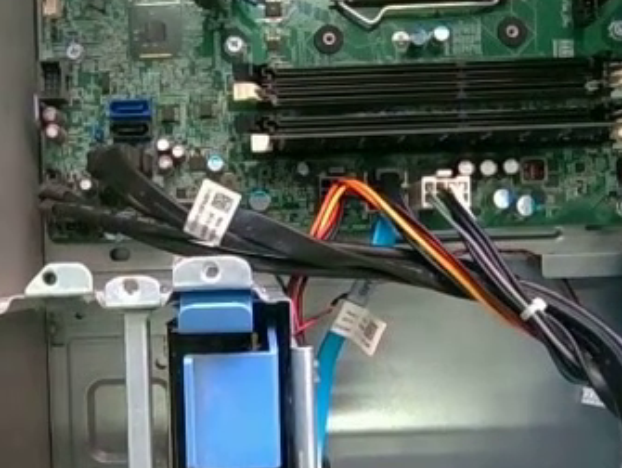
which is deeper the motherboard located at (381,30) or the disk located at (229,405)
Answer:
the motherboard
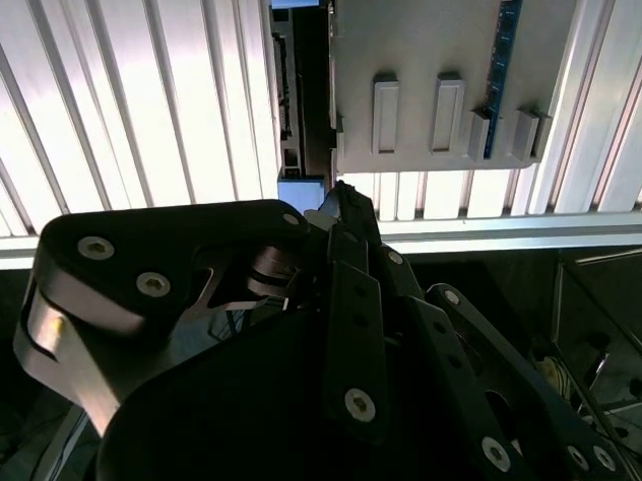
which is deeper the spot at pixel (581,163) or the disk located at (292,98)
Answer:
the spot at pixel (581,163)
